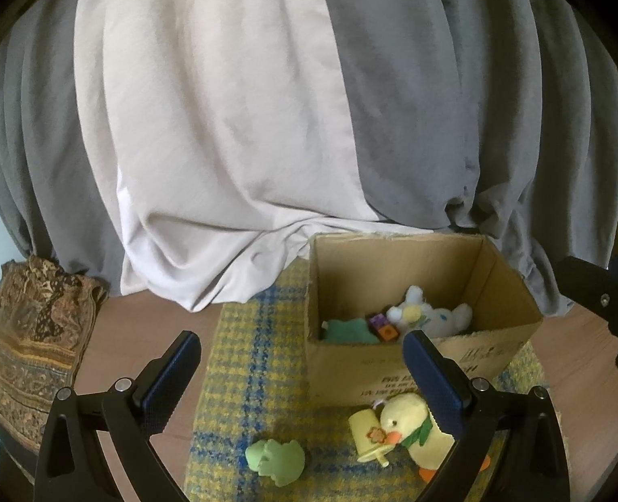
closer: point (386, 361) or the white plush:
Point (386, 361)
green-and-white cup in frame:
No
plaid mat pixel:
(256, 351)
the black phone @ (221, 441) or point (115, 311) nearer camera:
Not in view
